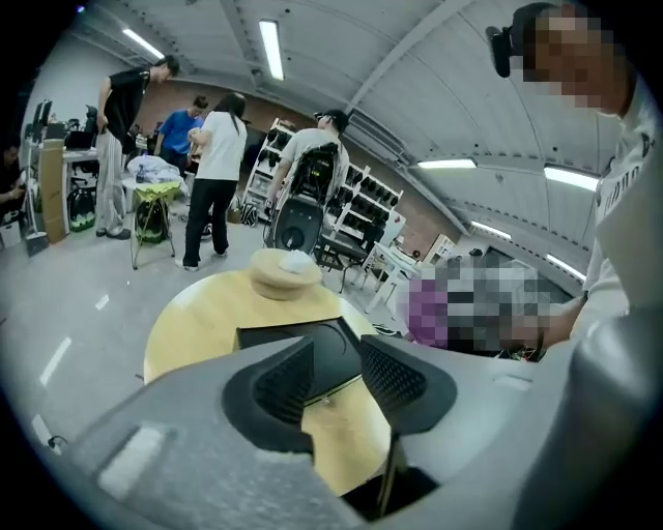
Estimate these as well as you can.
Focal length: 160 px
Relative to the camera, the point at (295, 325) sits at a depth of thirty-one centimetres.
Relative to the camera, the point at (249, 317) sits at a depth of thirty-five centimetres.
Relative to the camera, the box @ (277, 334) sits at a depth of twenty-seven centimetres.
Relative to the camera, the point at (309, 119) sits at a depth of two hundred ninety-four centimetres.
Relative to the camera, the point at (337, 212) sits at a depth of three hundred fifty-four centimetres.
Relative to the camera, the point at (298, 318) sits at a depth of forty-three centimetres.
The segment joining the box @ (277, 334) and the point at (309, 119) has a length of four hundred fifty-two centimetres.
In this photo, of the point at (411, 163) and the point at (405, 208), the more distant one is the point at (405, 208).
